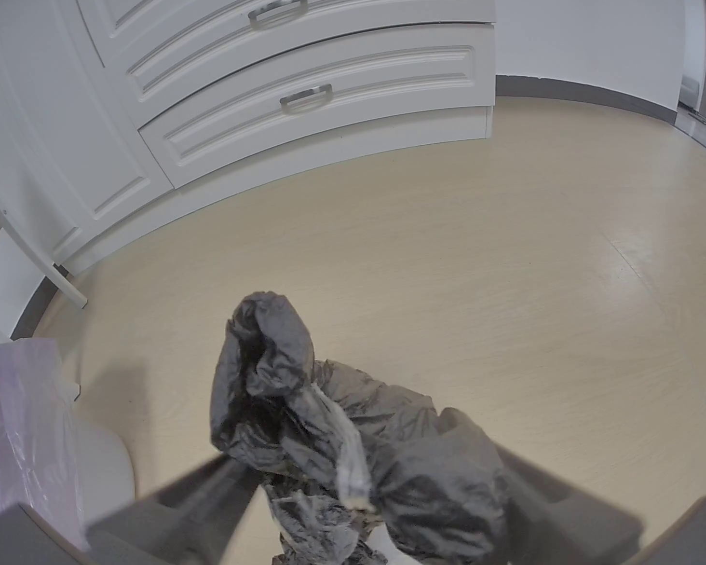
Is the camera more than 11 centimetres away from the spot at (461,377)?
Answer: yes
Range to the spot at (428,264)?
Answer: approximately 29.5 centimetres
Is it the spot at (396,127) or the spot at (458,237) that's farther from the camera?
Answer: the spot at (396,127)
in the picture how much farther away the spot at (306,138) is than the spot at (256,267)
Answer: approximately 15.8 centimetres
